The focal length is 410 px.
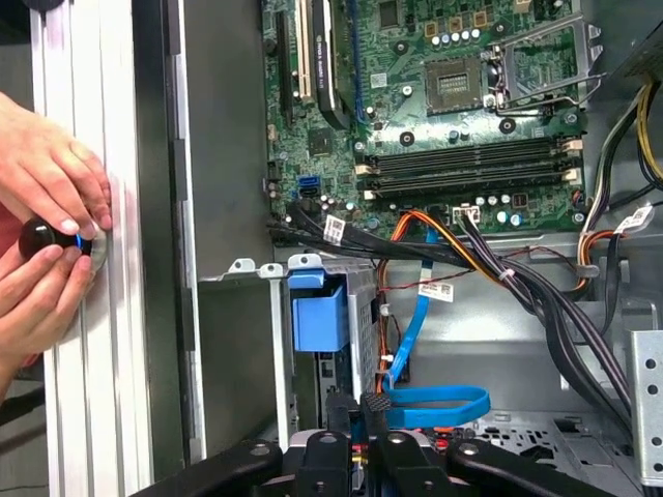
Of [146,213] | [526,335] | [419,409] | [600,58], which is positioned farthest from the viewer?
[526,335]

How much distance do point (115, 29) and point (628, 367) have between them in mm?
523

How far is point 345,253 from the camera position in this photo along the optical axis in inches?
11.17

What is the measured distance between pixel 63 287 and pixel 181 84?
27.7 centimetres

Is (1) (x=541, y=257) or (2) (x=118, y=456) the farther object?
(2) (x=118, y=456)

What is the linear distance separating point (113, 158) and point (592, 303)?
1.477 feet

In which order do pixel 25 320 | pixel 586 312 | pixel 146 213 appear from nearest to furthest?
pixel 146 213 < pixel 586 312 < pixel 25 320

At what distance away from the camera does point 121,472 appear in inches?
16.73

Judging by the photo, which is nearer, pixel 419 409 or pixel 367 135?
pixel 419 409

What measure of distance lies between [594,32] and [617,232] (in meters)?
0.14

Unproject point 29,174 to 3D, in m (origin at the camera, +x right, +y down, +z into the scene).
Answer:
(-0.283, -0.074, 0.384)

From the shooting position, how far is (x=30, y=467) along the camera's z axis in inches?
43.72

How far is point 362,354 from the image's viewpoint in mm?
216

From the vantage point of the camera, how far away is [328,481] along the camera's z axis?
90 millimetres

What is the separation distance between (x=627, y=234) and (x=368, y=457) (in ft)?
0.66

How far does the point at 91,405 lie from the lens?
17.20 inches

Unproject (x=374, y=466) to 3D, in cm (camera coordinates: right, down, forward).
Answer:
(1.3, 6.0, 11.4)

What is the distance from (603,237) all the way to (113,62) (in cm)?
48.2

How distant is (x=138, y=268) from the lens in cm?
42.2

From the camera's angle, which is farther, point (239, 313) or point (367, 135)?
point (367, 135)

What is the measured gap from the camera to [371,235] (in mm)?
268

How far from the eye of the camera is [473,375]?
332 millimetres

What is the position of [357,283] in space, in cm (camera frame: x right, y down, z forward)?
(1.6, 1.7, 23.1)
